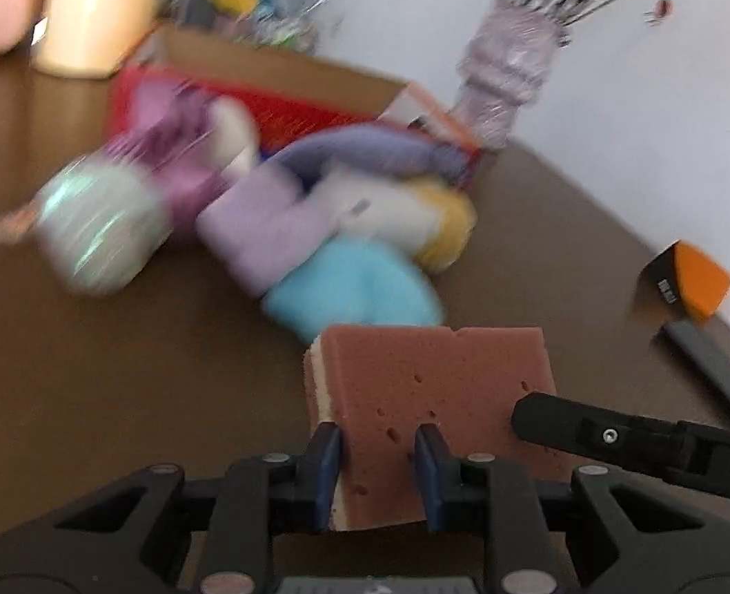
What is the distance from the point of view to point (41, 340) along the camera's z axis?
0.205 metres

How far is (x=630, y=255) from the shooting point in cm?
63.3

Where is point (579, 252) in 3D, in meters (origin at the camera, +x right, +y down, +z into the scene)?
(0.246, -0.052, 0.555)

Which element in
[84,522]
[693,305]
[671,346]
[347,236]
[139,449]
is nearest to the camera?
[84,522]

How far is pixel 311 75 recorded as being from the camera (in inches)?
23.20

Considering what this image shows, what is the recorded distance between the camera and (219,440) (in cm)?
20.3

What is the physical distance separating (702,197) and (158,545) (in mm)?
807

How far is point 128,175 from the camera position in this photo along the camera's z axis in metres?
0.236

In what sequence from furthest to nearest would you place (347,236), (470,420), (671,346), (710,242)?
(710,242)
(671,346)
(347,236)
(470,420)

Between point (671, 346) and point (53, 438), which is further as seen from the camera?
point (671, 346)

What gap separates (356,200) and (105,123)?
262 millimetres

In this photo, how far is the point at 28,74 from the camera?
17.62 inches

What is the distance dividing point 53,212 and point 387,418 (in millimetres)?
190

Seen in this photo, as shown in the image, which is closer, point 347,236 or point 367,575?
point 367,575

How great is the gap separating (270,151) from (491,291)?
0.687ft

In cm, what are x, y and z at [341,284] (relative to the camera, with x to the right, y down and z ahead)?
(-1.2, -0.6, 26.2)

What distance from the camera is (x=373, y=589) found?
0.057 meters

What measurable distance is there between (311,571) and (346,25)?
2.025 metres

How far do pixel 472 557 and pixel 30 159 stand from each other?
1.263 ft

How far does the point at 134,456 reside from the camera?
0.594 feet

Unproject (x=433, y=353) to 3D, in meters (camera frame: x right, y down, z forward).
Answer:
(0.022, 0.018, 0.164)

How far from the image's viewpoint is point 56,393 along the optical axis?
0.188 metres

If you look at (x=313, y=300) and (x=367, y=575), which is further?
(x=313, y=300)
